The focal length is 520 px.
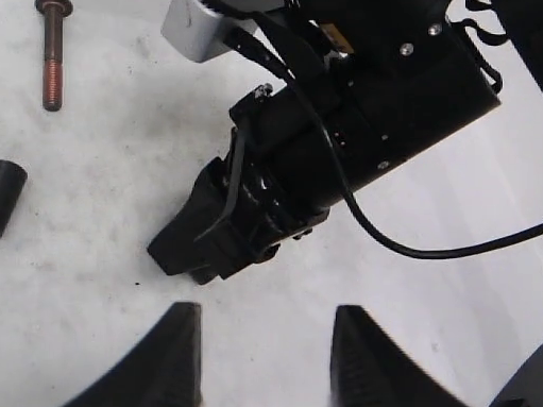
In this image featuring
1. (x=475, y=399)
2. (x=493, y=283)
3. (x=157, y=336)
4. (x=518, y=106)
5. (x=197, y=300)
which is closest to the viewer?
(x=157, y=336)

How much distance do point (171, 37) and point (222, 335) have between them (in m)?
0.170

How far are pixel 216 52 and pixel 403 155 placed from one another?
0.094m

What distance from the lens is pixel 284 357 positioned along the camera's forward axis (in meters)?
0.334

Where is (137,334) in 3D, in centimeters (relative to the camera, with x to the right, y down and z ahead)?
(-6.9, 6.8, 27.1)

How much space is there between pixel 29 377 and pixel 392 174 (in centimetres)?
38.6

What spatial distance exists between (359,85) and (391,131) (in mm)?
23

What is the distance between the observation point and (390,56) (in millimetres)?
197

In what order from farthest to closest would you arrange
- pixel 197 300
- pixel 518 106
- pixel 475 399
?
pixel 518 106
pixel 475 399
pixel 197 300

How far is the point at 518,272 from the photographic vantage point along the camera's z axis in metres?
0.641

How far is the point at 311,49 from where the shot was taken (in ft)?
0.679

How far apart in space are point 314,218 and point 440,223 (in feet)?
1.118

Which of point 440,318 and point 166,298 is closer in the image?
point 166,298

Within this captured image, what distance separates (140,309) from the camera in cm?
27.8

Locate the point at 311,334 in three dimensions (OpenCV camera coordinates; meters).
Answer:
(0.028, 0.089, 0.360)

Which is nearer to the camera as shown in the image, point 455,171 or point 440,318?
point 440,318

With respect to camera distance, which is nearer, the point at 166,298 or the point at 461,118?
the point at 461,118

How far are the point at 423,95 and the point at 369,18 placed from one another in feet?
0.116

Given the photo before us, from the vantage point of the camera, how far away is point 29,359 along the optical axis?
231 millimetres

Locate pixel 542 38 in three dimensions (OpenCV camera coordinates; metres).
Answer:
(0.095, -0.058, 0.188)

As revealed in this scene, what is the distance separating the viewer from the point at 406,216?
0.510 metres

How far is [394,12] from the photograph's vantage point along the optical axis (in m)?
0.188

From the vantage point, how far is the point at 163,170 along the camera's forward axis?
1.066 feet
